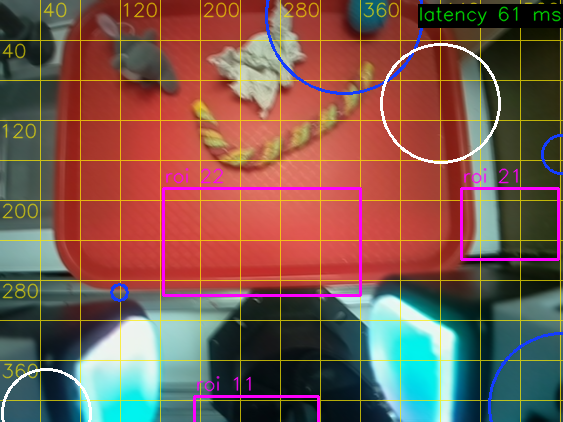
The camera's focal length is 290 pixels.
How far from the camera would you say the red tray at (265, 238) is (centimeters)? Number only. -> 28.0
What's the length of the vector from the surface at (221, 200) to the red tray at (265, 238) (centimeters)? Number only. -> 5.6
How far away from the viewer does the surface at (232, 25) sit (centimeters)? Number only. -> 29.0
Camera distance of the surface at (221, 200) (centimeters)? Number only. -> 28.1
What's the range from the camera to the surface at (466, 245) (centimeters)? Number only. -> 27.3
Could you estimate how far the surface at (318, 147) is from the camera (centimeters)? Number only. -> 28.5
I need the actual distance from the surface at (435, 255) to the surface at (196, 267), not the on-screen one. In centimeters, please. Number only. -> 23.4
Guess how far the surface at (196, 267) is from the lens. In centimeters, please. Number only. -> 27.8
